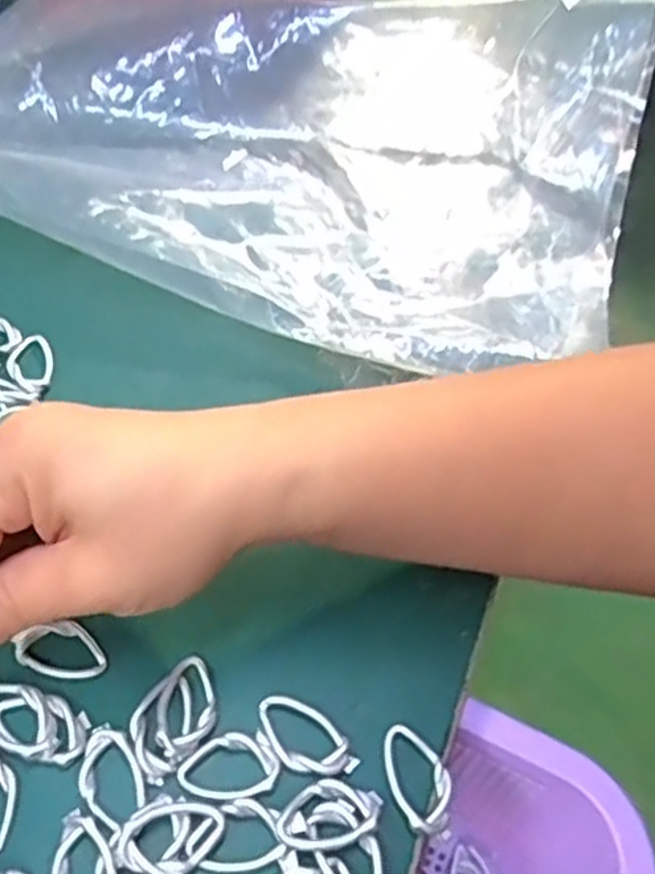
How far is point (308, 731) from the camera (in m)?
0.261
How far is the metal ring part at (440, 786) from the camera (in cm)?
25.7
